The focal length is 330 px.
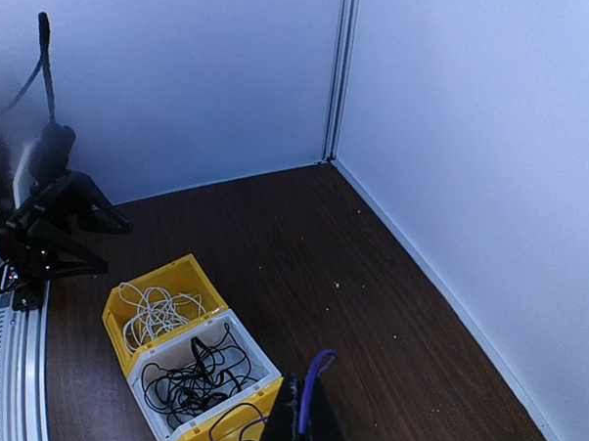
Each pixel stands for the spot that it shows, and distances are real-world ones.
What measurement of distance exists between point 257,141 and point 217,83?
0.624 ft

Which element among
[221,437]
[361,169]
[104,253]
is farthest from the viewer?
[361,169]

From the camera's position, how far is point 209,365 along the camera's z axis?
1.409 ft

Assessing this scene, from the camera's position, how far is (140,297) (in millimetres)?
460

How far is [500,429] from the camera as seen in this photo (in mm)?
376

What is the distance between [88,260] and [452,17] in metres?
0.602

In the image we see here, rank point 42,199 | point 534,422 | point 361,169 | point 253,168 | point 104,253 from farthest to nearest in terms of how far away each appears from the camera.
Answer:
point 253,168 > point 361,169 > point 104,253 > point 534,422 > point 42,199

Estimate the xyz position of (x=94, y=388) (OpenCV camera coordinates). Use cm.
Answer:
(-29.9, 25.3, 39.1)

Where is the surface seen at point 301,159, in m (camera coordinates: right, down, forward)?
(0.020, -0.168, 0.911)

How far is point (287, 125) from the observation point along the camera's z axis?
0.819 metres

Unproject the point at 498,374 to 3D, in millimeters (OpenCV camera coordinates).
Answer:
(346, 263, 450)

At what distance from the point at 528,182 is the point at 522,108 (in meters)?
0.107

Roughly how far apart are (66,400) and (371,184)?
76.2cm

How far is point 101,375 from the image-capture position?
1.338 ft

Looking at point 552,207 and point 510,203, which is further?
point 510,203

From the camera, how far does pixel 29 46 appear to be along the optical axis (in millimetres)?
430

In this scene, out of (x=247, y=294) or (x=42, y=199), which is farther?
(x=247, y=294)

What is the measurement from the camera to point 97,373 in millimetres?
411

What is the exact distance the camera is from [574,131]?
30.7cm

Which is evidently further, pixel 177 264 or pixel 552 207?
pixel 177 264

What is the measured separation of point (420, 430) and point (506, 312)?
0.793ft

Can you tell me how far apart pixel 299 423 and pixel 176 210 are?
68.0 centimetres

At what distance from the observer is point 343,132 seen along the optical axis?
2.764 ft
